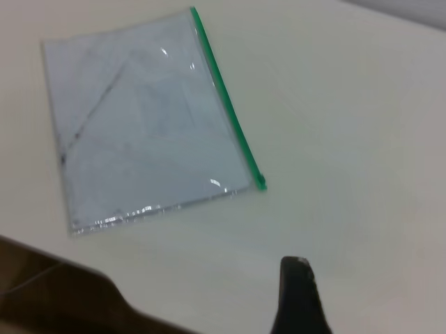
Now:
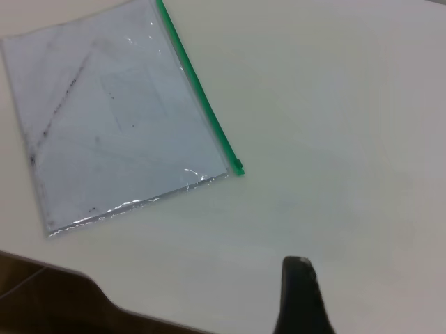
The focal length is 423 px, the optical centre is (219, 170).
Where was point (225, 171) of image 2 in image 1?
[248, 185]
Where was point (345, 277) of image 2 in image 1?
[362, 301]
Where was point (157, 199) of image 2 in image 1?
[179, 207]
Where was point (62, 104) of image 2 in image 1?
[95, 108]
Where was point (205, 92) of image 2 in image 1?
[233, 106]
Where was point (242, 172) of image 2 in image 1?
[265, 187]
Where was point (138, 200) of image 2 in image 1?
[161, 206]
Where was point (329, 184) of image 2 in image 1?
[351, 205]
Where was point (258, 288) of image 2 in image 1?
[273, 303]
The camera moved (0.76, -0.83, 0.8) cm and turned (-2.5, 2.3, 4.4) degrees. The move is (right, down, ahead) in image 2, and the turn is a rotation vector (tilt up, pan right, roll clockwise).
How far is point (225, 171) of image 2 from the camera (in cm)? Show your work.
Same point in image 1: (248, 185)
Lens distortion: small
Without the rotation = (248, 185) rotated by (2.5, -2.3, -4.4) degrees = (231, 165)
Disparity in x = 231 - 225 = 6 px, too small to triangulate
Depth by eye: about 52.2 cm
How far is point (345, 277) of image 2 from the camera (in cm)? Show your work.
Same point in image 1: (362, 301)
Lens distortion: small
Without the rotation = (362, 301) rotated by (2.5, -2.3, -4.4) degrees = (350, 269)
Disparity in y = 269 - 277 = -8 px, too small to triangulate
Depth by eye: about 47.0 cm
